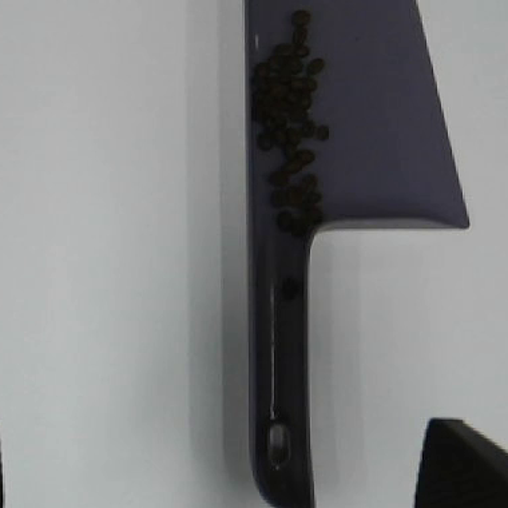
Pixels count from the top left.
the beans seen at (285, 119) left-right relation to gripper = Right
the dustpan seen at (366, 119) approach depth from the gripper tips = 0.292 m
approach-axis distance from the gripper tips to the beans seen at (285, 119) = 0.289 m
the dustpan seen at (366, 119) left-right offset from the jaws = 0.093 m right
